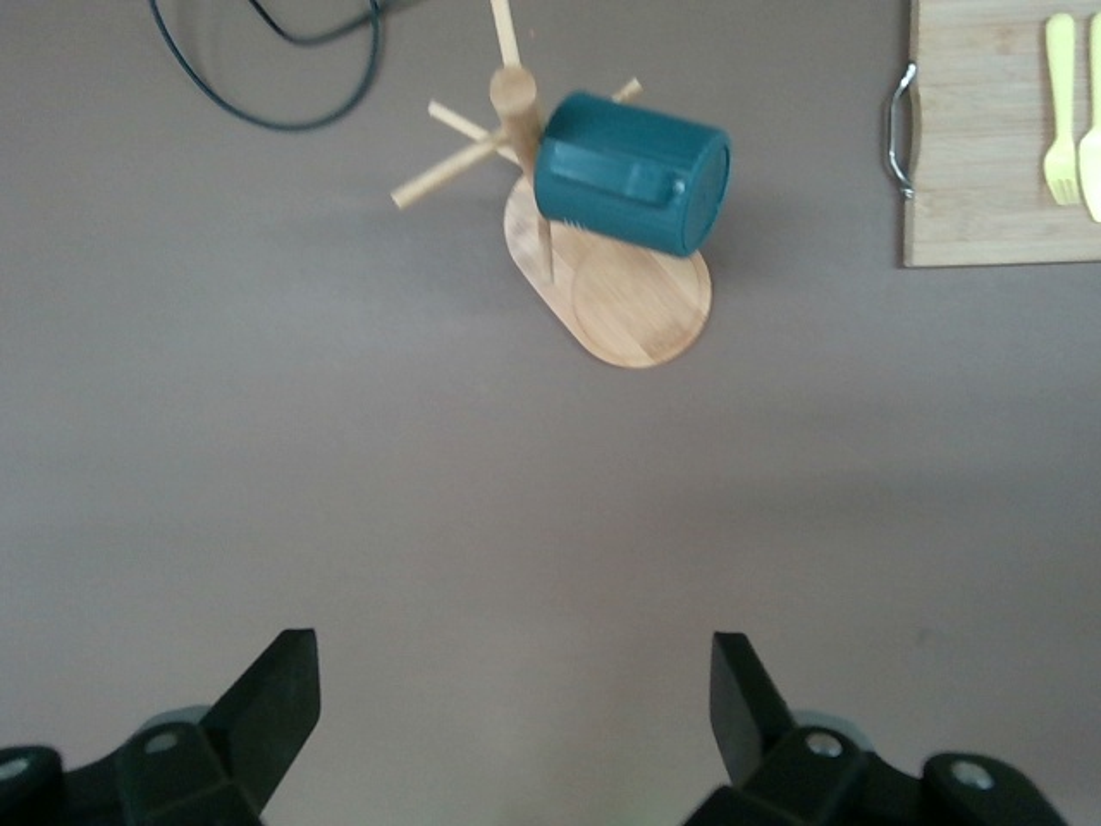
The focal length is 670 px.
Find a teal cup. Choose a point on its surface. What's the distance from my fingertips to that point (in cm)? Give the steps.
Where the fingertips would meet: pixel (514, 672), depth ≈ 16.4 cm
Teal cup: pixel (628, 172), depth ≈ 36.7 cm
Forward = object depth - fingertip depth = 36.7 - 16.4 = 20.3 cm
Right of the fingertips ≈ 5.1 cm
Down from the fingertips ≈ -19.9 cm
Distance = sqrt(forward^2 + right^2 + down^2) = sqrt(20.3^2 + 5.1^2 + (-19.9)^2) = 28.9 cm
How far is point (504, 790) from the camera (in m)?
0.699
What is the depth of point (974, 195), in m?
0.589
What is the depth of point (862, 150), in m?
0.605
